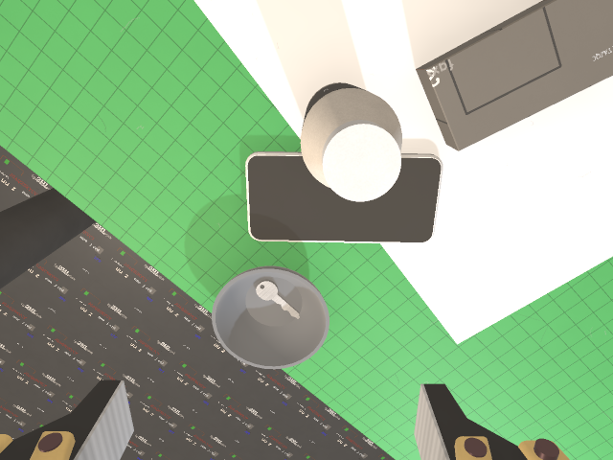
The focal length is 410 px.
(1) Let me know the depth of the box at 519,68. Use cm. Just the number.
Solution: 26.2
(2) Compute the depth difference, the bowl at 266,320 minus the bottle at 353,145. Use cm. Just the number.
Solution: 21.2
(3) Is the phone at 333,218 more in the foreground than the spot at 78,359?
Solution: Yes.
(4) Would you say the key at 273,294 sits under 20 centimeters away from the camera?
Solution: No.
